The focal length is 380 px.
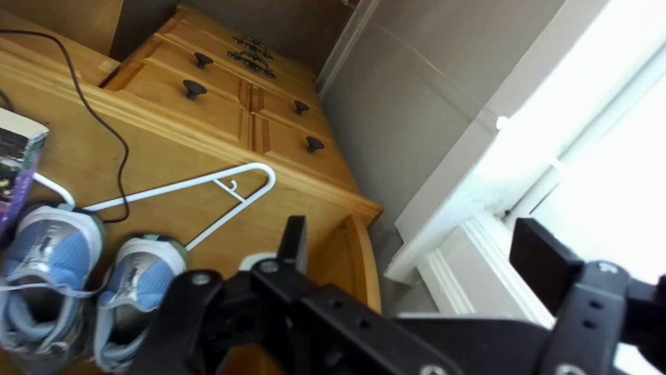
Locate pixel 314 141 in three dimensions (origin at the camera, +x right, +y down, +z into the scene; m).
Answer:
(-0.032, -0.072, 0.572)

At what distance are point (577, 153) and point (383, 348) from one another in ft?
1.402

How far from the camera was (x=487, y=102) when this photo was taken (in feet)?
1.554

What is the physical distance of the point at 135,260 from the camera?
43.3cm

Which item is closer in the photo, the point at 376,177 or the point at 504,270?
the point at 504,270

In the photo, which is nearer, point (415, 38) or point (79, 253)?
point (79, 253)

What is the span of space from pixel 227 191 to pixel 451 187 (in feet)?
0.870

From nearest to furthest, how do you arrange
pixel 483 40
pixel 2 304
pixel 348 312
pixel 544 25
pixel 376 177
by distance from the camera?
pixel 348 312 → pixel 2 304 → pixel 544 25 → pixel 483 40 → pixel 376 177

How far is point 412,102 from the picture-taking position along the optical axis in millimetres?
649

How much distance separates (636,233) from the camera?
1.133 feet

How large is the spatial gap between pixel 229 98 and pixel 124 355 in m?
0.375

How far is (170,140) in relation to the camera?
1.370 feet

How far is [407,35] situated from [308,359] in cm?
77.4

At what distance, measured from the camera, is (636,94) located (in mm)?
383

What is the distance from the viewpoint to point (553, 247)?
13.0 centimetres

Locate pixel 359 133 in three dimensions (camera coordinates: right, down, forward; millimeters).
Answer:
(49, -115, 779)

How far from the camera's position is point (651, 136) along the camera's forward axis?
362 mm

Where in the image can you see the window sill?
[458, 182]
